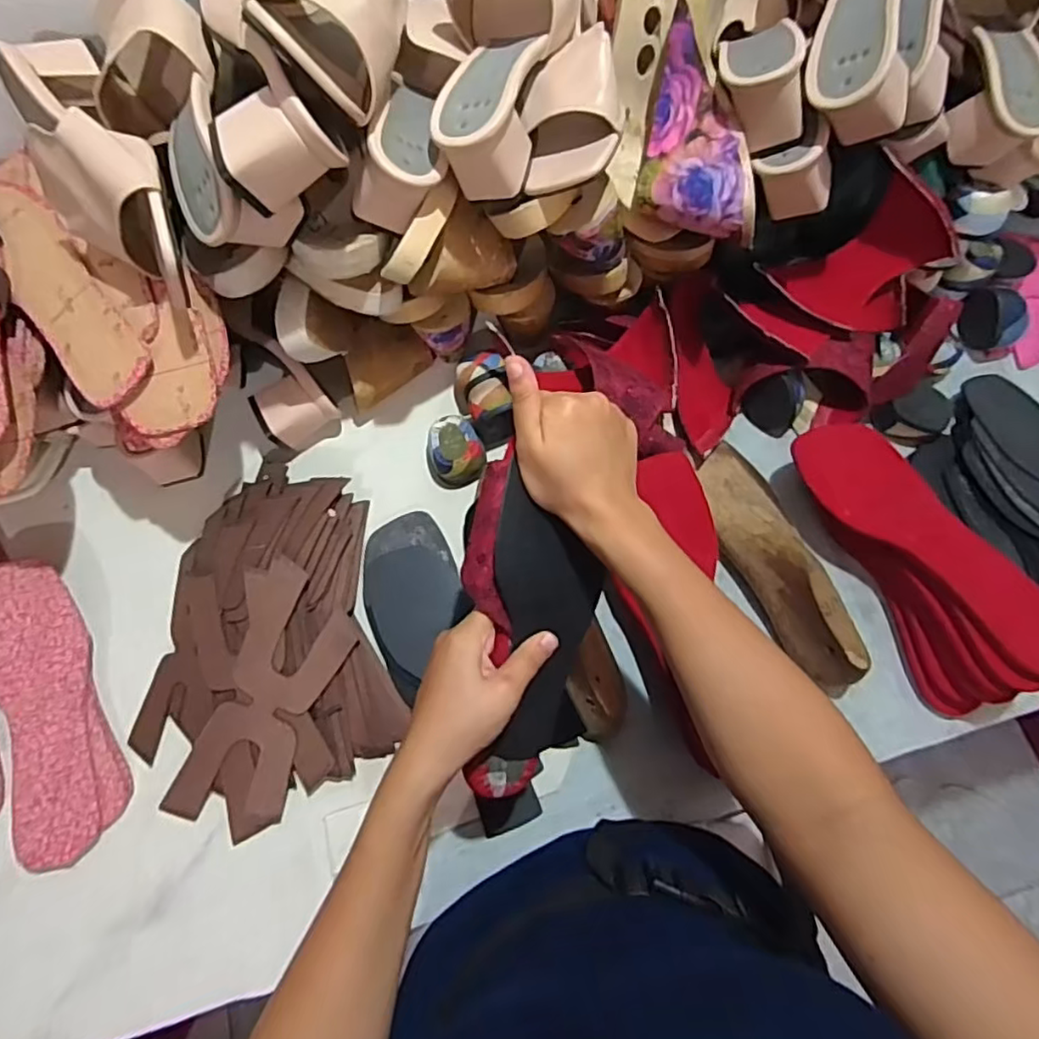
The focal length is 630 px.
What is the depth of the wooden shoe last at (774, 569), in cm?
53.4
